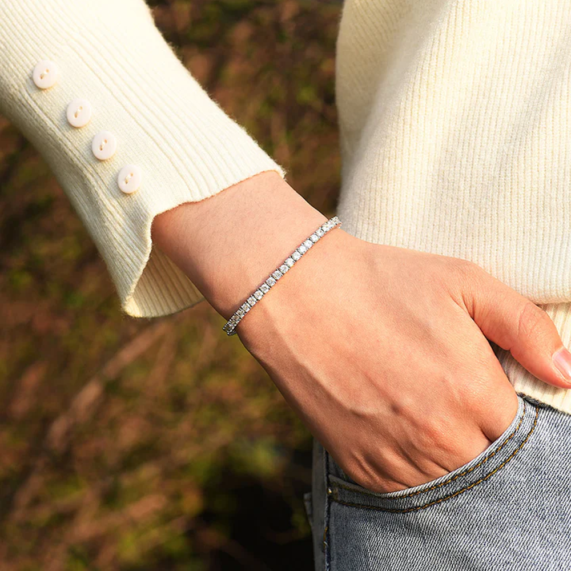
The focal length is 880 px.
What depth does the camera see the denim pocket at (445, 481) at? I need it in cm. 32.5
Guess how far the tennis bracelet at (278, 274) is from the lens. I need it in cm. 32.9
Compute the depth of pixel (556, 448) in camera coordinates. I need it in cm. 31.9
